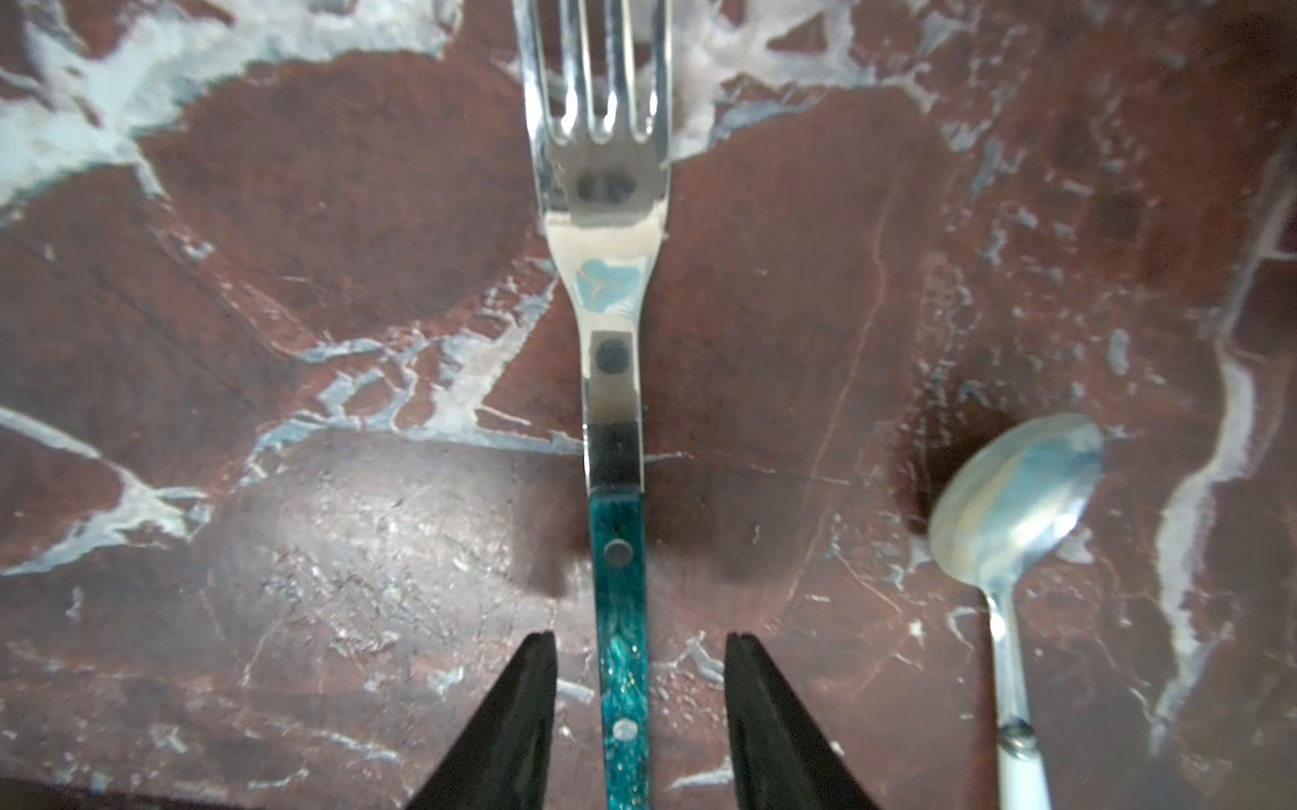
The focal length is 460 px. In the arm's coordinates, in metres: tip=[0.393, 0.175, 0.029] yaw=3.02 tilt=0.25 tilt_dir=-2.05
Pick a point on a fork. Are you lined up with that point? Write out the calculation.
Fork: at (618, 596)
Where the gripper would land: (637, 625)
Offset right in the picture ≈ -0.004 m
Offset up in the picture ≈ 0.008 m
Picture right, in the arm's axes = (cos(yaw), sin(yaw)) = (cos(3.02), sin(3.02)) = (-0.993, 0.121)
Picture up, in the arm's axes = (-sin(yaw), cos(yaw)) = (-0.121, -0.993)
Move = offset right * picture right + offset up * picture up = -0.004 * (-0.993, 0.121) + 0.008 * (-0.121, -0.993) = (0.003, -0.008) m
Goal = tip + move = (0.393, 0.175) + (0.003, -0.008) = (0.396, 0.167) m
Distance to move = sqrt(0.003^2 + (-0.008)^2) = 0.009 m
Lined up (within 0.02 m)? 0.009 < 0.02, so yes
